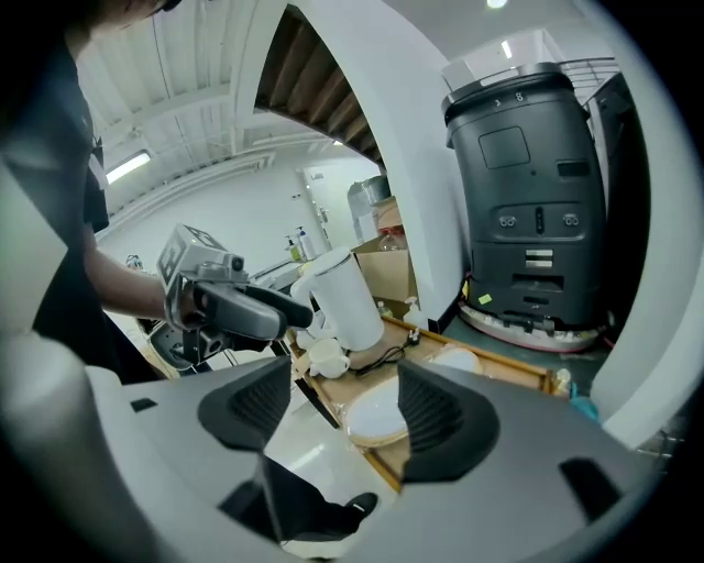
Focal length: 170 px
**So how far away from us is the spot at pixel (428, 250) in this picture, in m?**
0.65

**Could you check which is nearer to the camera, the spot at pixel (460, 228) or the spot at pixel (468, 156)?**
spot at pixel (468, 156)

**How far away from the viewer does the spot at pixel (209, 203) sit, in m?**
2.27

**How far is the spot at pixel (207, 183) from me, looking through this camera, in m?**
2.09

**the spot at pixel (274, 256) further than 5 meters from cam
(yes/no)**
No.

